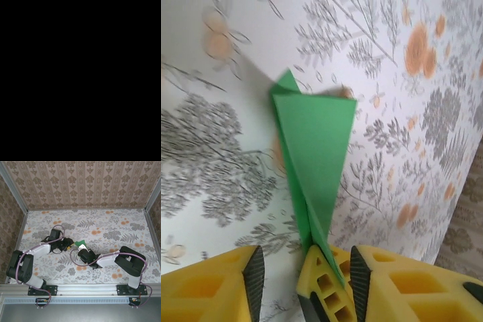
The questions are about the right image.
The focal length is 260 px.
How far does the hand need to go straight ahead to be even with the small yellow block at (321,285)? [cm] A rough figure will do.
6 centimeters
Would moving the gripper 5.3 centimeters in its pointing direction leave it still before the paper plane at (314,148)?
Yes
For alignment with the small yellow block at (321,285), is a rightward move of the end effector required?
Yes
